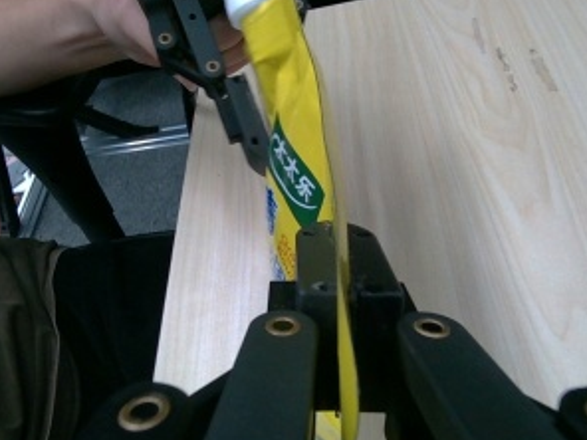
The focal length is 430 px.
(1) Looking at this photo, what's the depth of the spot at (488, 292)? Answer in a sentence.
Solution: Relative to the camera, the spot at (488, 292) sits at a depth of 0.252 m.
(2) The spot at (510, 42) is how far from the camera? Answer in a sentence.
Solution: The depth of the spot at (510, 42) is 0.356 m.
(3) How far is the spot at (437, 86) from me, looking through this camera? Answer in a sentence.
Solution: Seen from the camera, the spot at (437, 86) lies at a depth of 0.347 m.
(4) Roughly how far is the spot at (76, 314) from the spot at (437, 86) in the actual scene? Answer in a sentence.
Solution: The spot at (76, 314) and the spot at (437, 86) are 0.369 m apart.
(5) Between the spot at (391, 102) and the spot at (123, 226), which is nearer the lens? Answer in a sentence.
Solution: Checking the spot at (123, 226) against the spot at (391, 102), the one with less depth is the spot at (391, 102).
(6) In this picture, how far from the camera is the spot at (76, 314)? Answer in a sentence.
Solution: Looking through the camera, the spot at (76, 314) is about 0.387 m away.
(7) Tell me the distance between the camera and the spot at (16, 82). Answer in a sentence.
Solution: The camera is separated from the spot at (16, 82) by 0.369 m.
